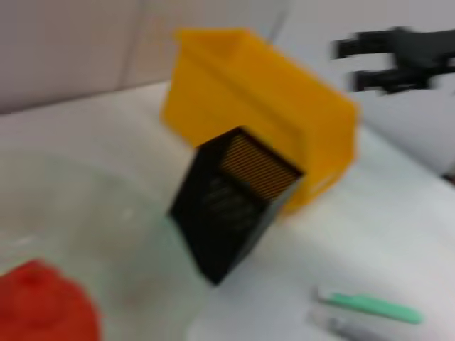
width of the green knife at (370, 307) in scene: 1.7 cm
farther of the orange at (42, 305) and the pen holder at (232, 198): the pen holder
Euclidean the trash can at (263, 121)–the orange at (42, 305): 27.4 cm
